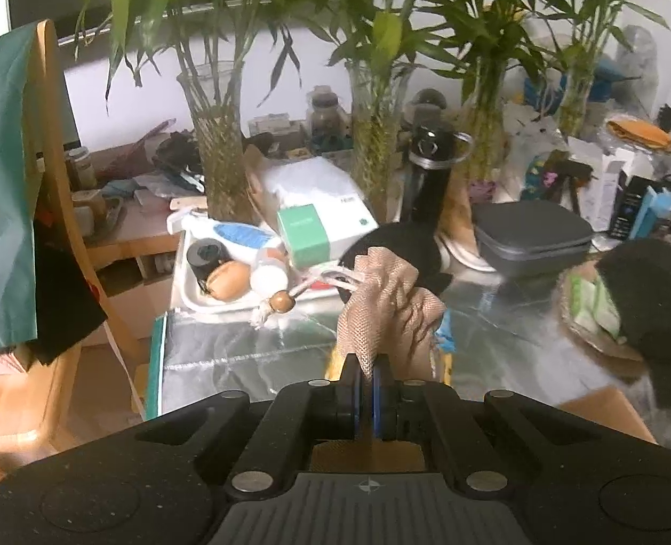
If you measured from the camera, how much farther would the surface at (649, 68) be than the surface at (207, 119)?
Approx. 387mm
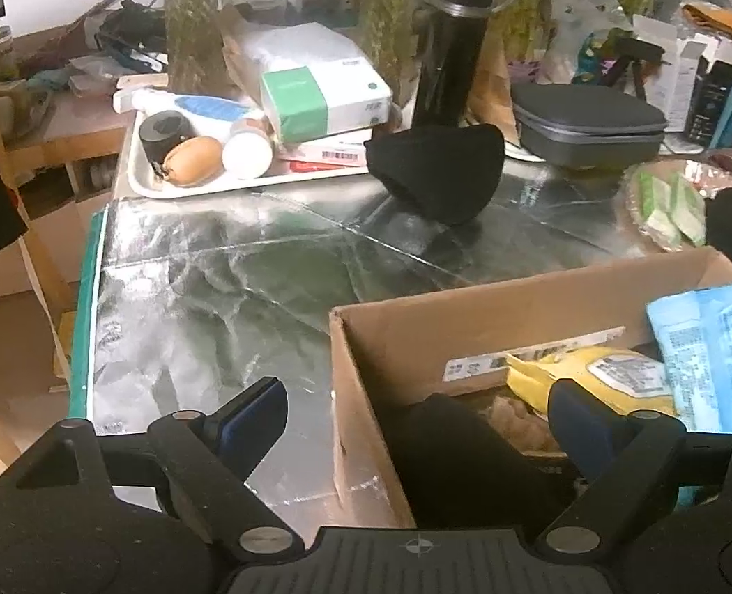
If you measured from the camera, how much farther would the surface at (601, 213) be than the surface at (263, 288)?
Approx. 117mm
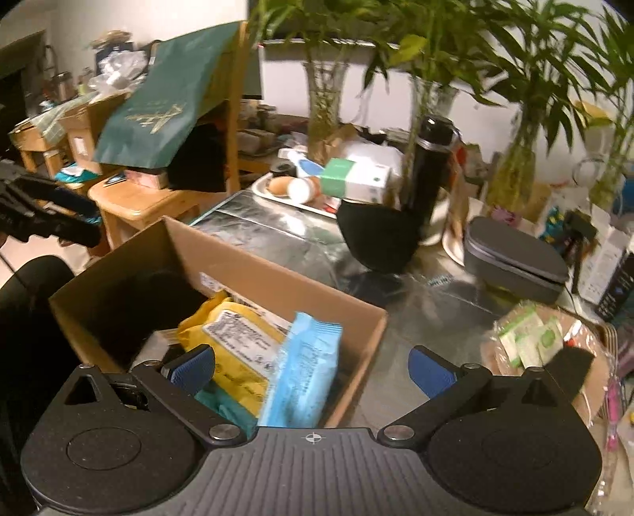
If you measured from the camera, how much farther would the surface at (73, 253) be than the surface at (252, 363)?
Approx. 635mm
